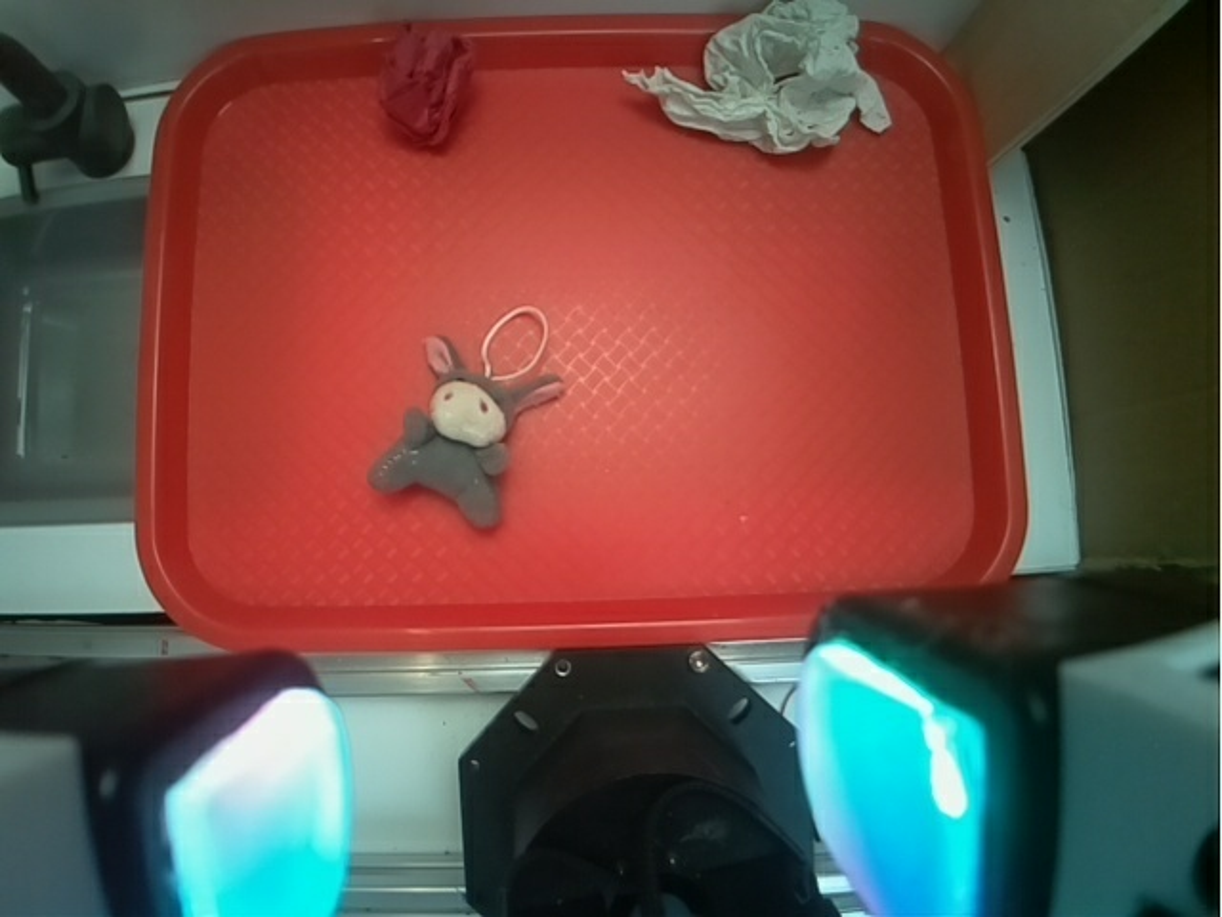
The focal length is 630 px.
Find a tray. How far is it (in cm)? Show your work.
Location: (766, 499)
Edge pixels: (142, 343), (1007, 322)
Span in the image = sqrt((1007 - 142)^2 + (343 - 322)^2) = 865 px
Actual span: about 40.9 cm
Depth = focal length * actual span / span in the image = 630 * 40.9 / 865 = 29.8 cm
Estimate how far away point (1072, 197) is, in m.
0.286
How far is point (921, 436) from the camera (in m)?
0.294
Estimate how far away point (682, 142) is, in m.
0.307
